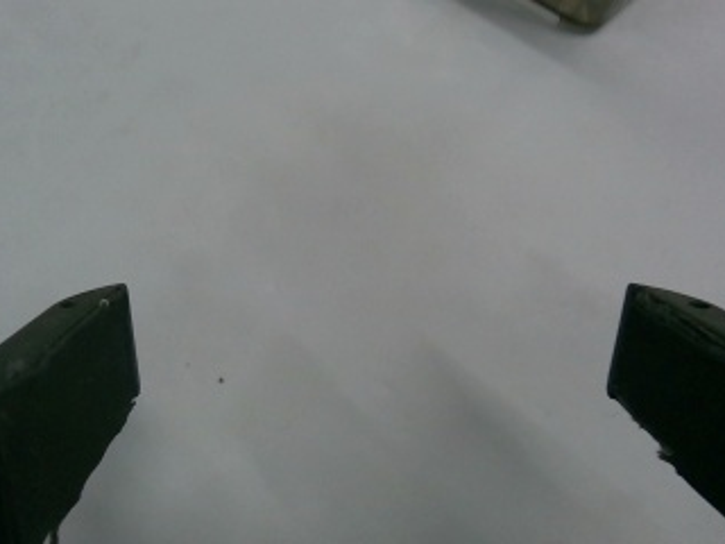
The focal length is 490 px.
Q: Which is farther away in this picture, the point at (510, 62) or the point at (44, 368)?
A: point at (510, 62)
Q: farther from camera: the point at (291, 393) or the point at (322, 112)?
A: point at (322, 112)
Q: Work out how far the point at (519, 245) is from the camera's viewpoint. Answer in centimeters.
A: 15.2
